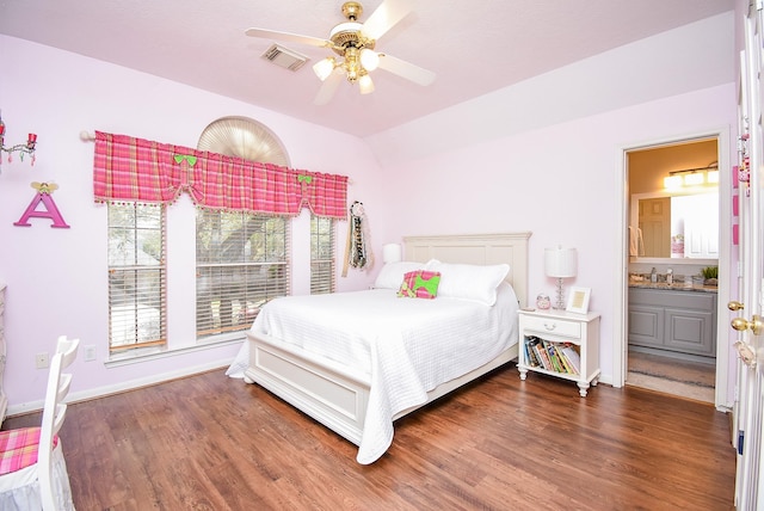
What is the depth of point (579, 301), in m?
3.12
